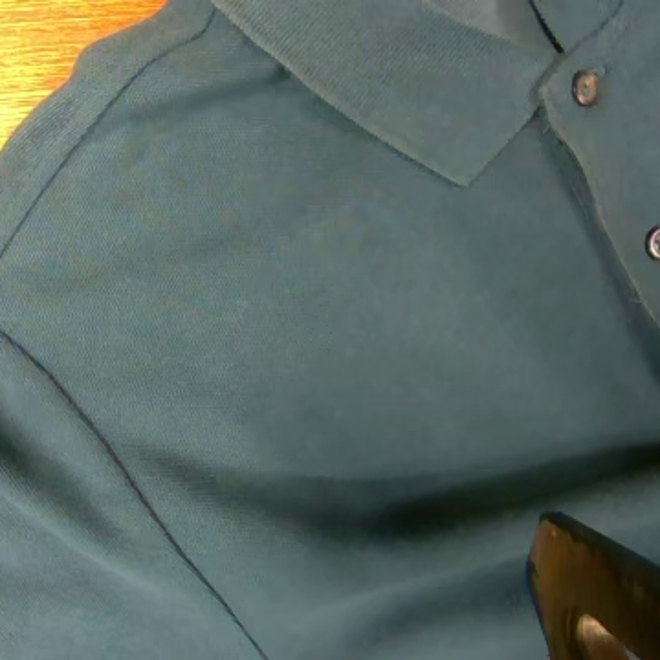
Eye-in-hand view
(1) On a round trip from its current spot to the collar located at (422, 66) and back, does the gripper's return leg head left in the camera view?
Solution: yes
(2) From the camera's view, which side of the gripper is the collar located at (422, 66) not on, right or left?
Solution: left
